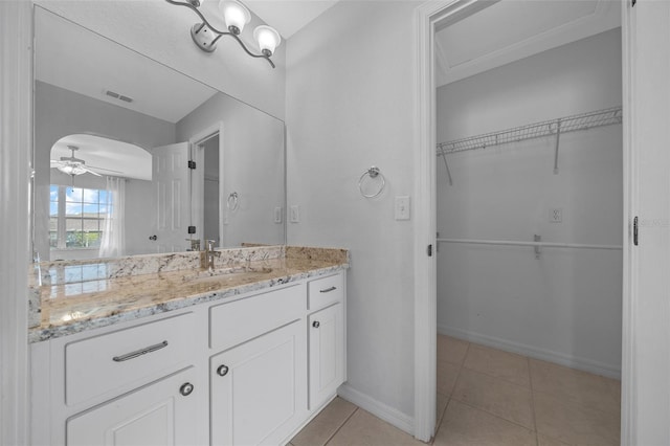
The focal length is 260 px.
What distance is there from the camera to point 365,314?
1527mm

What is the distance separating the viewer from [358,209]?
1.54m

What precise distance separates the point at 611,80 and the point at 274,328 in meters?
2.72

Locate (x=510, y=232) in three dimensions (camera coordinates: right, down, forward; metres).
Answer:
(1.50, 0.09, 2.24)

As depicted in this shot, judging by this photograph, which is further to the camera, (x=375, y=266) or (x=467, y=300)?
(x=467, y=300)

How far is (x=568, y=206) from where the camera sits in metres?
1.99

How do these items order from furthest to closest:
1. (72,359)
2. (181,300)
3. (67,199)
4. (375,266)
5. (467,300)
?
(467,300) → (375,266) → (67,199) → (181,300) → (72,359)

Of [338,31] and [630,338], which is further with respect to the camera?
[338,31]

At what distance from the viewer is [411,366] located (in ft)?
4.46

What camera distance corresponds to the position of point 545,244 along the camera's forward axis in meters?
2.00

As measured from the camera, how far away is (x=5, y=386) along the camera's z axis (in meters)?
0.46

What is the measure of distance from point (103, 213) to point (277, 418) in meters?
1.16

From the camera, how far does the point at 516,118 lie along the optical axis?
2.20 metres

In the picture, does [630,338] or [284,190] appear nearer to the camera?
[630,338]

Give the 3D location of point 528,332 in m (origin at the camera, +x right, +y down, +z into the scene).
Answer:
(1.58, 0.90, 2.14)

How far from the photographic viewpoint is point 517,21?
6.20ft

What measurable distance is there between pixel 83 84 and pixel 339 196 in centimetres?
126

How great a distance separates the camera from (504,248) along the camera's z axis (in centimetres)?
227

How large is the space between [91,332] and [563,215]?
275 cm

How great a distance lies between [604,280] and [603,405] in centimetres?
82

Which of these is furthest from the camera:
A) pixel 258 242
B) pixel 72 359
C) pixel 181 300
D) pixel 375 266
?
pixel 258 242

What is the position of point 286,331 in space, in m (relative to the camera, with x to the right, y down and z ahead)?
(-0.22, 0.49, 1.17)

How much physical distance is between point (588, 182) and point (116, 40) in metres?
2.97
